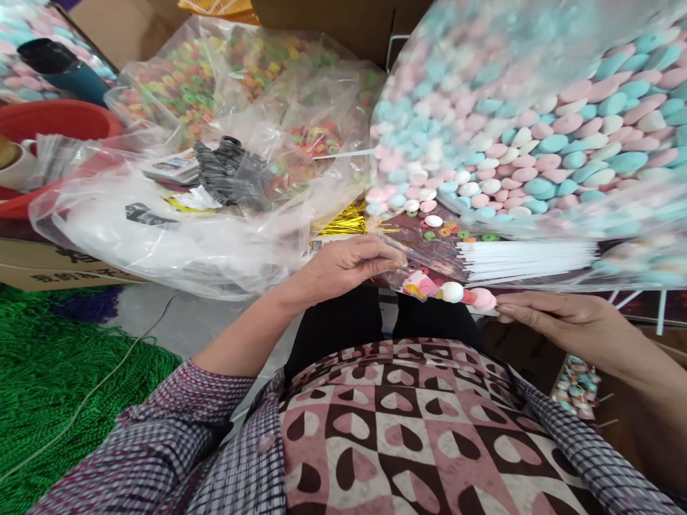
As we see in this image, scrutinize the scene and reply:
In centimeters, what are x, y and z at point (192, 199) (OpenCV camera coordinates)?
(-19.9, -10.1, 30.2)

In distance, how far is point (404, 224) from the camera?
350 mm

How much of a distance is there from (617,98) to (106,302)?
5.246 feet

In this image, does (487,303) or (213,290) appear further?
(213,290)

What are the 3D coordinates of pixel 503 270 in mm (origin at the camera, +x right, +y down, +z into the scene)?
(223, 25, 303)

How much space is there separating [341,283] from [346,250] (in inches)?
1.68

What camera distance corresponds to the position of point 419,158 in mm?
319

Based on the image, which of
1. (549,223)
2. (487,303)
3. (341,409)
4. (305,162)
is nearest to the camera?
(341,409)

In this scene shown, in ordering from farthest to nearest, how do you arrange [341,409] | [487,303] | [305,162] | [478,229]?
[305,162] > [478,229] > [487,303] > [341,409]

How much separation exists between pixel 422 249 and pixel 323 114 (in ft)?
0.890

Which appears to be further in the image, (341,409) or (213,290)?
(213,290)

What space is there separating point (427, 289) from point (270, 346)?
0.190 meters

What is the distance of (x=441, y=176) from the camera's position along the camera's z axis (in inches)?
12.47

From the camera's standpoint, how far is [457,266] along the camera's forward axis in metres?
0.310

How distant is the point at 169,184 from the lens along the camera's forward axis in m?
0.314

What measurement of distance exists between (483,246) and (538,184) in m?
0.117

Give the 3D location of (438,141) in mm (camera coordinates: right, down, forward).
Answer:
(131, -211, 305)

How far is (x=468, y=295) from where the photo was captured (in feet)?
0.745

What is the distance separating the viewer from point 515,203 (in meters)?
0.299

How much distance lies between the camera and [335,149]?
0.355m

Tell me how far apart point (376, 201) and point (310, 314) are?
0.950 feet

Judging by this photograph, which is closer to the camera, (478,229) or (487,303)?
(487,303)

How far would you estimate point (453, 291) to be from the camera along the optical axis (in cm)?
22.8
